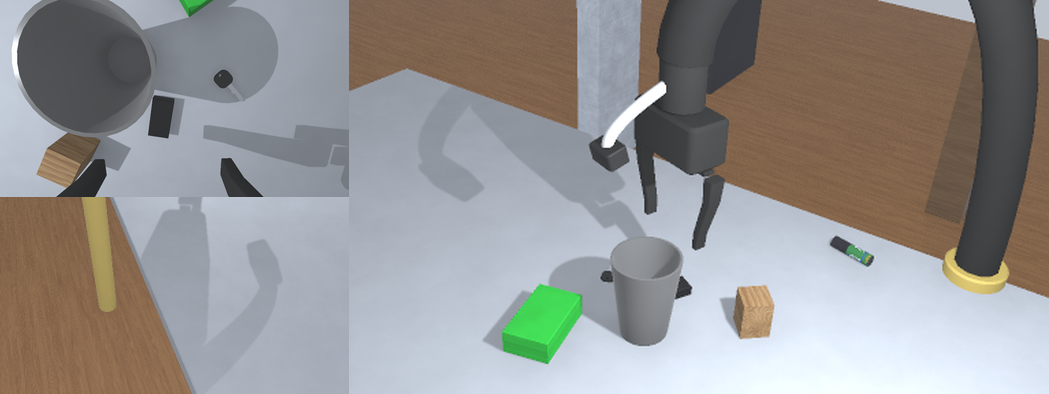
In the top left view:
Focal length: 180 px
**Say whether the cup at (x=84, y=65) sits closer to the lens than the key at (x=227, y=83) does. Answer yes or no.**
yes

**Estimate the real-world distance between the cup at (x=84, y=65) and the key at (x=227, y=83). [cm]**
~15.6 cm

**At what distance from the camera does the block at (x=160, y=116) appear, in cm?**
~21.8 cm

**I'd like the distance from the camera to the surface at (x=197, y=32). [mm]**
~205 mm

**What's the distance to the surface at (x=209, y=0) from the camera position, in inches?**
~6.9 in

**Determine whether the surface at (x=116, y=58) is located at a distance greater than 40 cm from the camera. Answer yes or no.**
no

